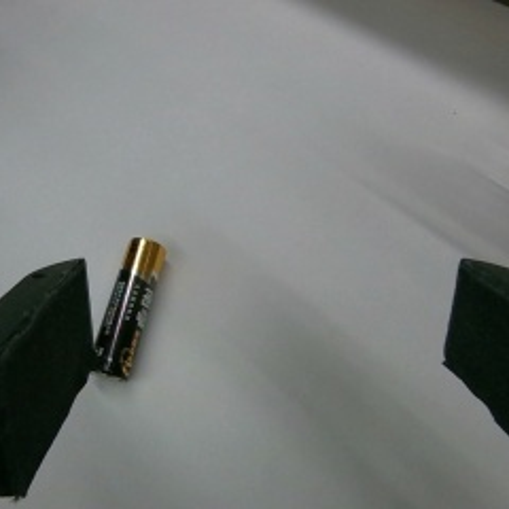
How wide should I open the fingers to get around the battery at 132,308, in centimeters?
1.3 centimeters
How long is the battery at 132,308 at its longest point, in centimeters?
4.8 centimeters
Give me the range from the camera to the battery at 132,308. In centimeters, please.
15.9 centimeters
